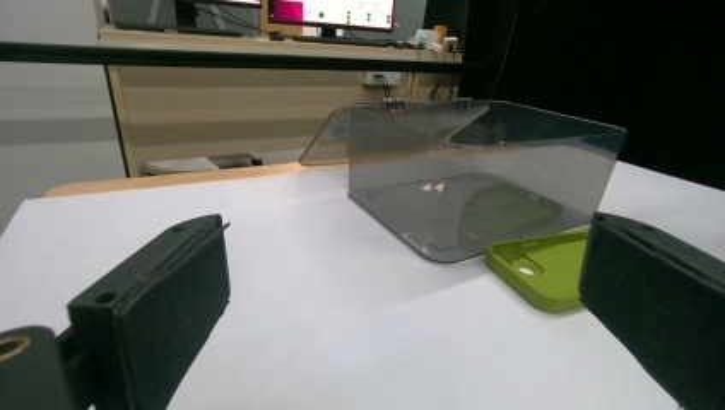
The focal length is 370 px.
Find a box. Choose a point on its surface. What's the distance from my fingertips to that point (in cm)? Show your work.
Where the fingertips would meet: pixel (397, 226), depth ≈ 11.2 cm
Box: pixel (479, 171), depth ≈ 26.6 cm
Ahead = object depth - fingertip depth = 26.6 - 11.2 = 15.4 cm
Right of the fingertips ≈ 7.4 cm
Down from the fingertips ≈ -3.0 cm
Total distance = √(ahead² + right² + down²) = √(15.4² + 7.4² + (-3.0)²) = 17.3 cm
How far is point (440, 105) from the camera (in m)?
0.44
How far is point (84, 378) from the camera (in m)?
0.05
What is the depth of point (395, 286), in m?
0.26
